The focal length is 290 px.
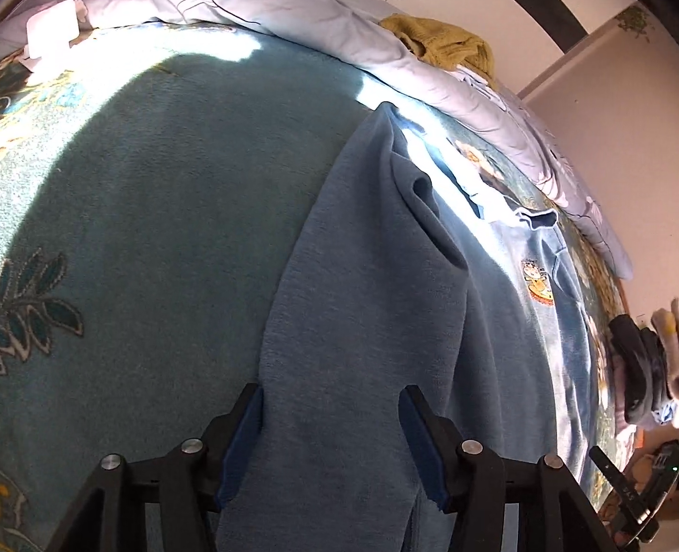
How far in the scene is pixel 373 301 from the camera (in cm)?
15.0

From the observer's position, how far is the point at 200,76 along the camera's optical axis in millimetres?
195

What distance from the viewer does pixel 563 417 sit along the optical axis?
0.21 metres

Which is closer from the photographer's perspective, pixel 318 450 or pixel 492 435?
pixel 318 450

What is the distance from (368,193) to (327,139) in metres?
0.07

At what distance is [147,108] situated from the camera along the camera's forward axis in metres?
0.16

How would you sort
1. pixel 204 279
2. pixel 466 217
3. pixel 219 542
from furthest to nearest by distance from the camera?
pixel 466 217 → pixel 204 279 → pixel 219 542

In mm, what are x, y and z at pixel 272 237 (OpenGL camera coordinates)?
(-36, 21, -156)

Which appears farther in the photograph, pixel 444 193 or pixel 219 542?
pixel 444 193

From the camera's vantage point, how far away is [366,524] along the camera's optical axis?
0.319 feet

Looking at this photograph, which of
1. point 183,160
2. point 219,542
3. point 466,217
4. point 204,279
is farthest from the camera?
point 466,217

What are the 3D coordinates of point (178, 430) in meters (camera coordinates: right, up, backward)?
(-0.065, -0.060, -0.093)

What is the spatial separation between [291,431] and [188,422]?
44mm

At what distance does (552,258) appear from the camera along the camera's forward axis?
1.079ft

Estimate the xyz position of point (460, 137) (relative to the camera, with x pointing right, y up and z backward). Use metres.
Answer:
(0.176, 0.208, -0.369)

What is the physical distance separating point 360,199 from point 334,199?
17mm

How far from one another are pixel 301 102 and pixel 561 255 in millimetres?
395

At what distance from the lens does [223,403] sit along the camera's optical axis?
0.351 ft

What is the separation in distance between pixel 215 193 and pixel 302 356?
0.10 meters

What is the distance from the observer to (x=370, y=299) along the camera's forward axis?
150 millimetres

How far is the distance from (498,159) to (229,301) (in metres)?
0.47

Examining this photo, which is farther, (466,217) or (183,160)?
(466,217)

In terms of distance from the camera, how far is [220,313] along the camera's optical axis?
12.5 centimetres
